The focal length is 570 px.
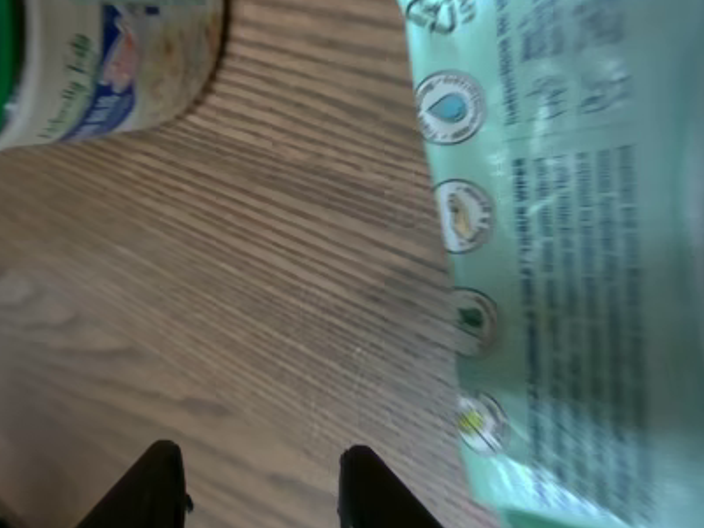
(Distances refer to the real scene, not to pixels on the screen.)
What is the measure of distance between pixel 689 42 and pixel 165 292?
0.523ft

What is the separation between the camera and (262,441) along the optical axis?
0.19 meters

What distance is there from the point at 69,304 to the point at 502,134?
0.642 ft

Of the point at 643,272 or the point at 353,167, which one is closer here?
the point at 643,272

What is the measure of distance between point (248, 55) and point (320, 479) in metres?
0.13

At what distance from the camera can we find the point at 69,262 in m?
0.22

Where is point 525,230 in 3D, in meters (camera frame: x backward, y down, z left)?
(-0.103, -0.006, -0.029)

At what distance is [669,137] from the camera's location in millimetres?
90

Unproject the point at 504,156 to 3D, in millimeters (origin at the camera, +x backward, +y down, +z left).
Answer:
(-102, -18, -26)

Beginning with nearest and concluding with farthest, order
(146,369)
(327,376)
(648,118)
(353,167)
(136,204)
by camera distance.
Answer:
(648,118) < (353,167) < (327,376) < (136,204) < (146,369)

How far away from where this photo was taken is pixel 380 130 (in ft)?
0.45

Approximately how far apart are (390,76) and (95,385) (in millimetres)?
184

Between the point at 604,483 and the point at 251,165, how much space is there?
11.1 cm

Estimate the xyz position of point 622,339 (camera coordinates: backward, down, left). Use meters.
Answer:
(-0.100, 0.012, -0.044)

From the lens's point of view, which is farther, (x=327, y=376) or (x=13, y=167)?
(x=13, y=167)

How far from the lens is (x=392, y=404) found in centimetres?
15.9

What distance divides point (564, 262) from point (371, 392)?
0.08 meters

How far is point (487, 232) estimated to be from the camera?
4.18 inches

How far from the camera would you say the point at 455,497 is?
0.518 ft

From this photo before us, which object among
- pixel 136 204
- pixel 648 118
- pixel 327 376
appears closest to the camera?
pixel 648 118

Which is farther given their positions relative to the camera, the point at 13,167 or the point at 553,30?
the point at 13,167

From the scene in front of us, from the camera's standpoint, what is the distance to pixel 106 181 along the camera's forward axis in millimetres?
192

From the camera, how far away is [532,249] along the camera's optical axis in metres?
0.10
